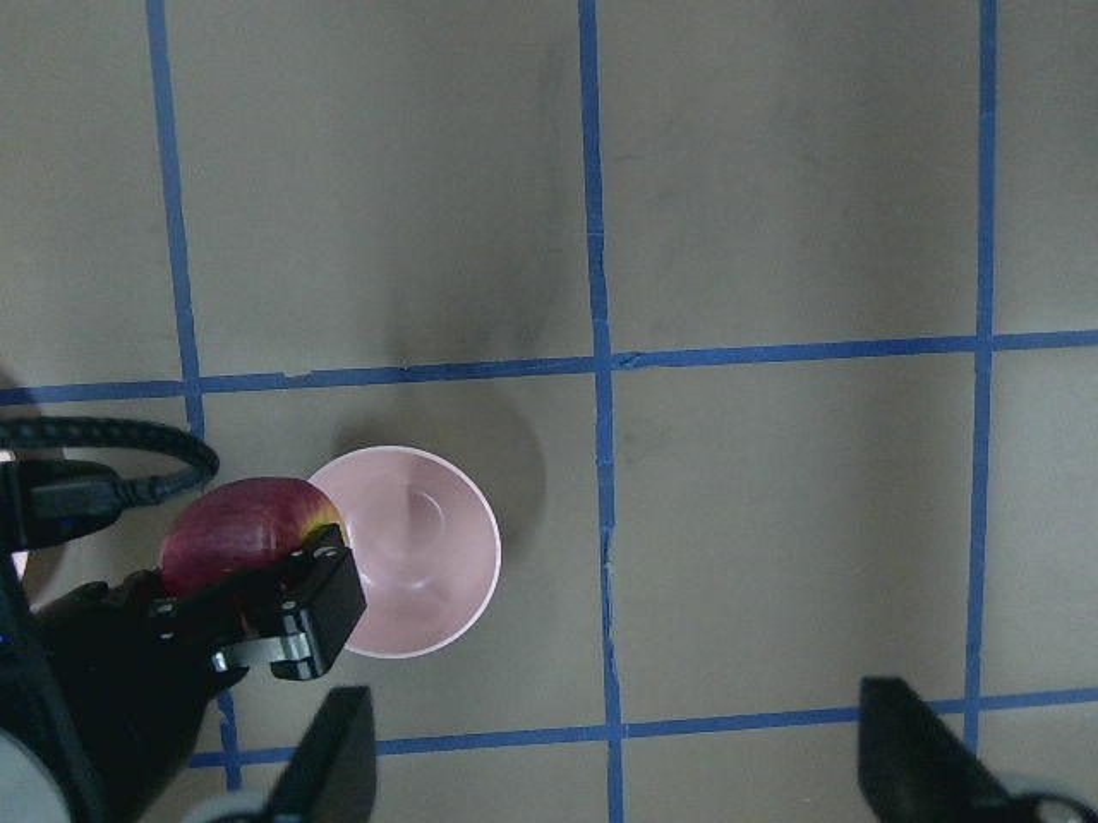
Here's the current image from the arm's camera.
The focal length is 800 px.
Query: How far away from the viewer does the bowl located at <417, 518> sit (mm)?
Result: About 484 mm.
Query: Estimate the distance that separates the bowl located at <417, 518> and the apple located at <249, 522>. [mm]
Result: About 178 mm.
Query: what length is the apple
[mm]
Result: About 69 mm.
